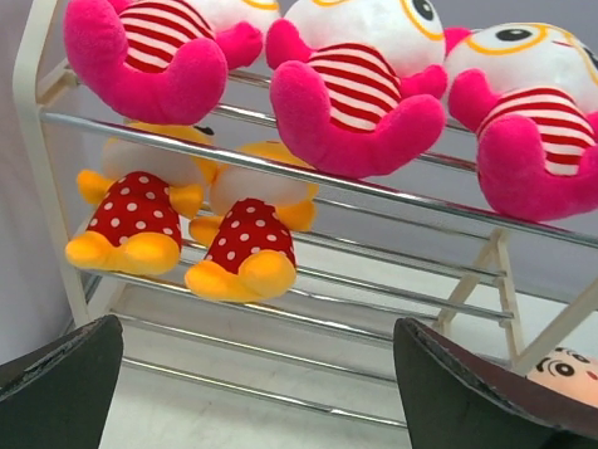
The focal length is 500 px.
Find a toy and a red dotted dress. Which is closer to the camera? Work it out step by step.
Toy: pixel (562, 151), depth: about 31.6 cm
Red dotted dress: pixel (135, 206), depth: about 44.2 cm
Depths: 31.6 < 44.2
Closer: toy
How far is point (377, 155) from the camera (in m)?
0.319
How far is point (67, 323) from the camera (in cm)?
66.1
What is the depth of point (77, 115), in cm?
34.4
